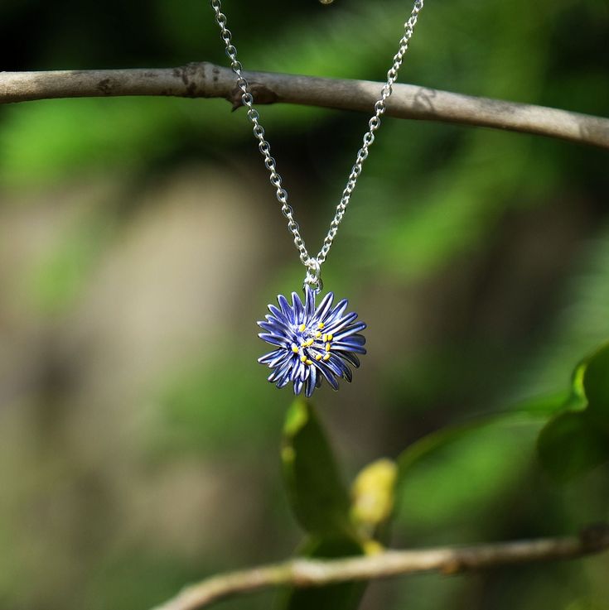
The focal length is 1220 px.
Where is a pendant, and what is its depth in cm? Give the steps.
Pixel: (311, 342)
Edges: (258, 358), (363, 335)
Size in the image = sqrt((363 - 258)^2 + (358 - 335)^2) = 107 px
Actual size: about 1.6 cm
Distance = focal length * actual size / size in the image = 1220 * 1.6 / 107 = 18.2 cm
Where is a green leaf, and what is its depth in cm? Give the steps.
Pixel: (314, 475)
Edges: (294, 401), (331, 536)
Size in the image = sqrt((331 - 294)^2 + (536 - 401)^2) = 140 px
Actual size: about 2.2 cm
Distance = focal length * actual size / size in the image = 1220 * 2.2 / 140 = 19.2 cm
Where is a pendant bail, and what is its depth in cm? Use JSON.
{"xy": [313, 276], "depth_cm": 20.2}
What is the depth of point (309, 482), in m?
0.194
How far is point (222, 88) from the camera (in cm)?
16.0
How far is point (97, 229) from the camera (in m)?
0.263
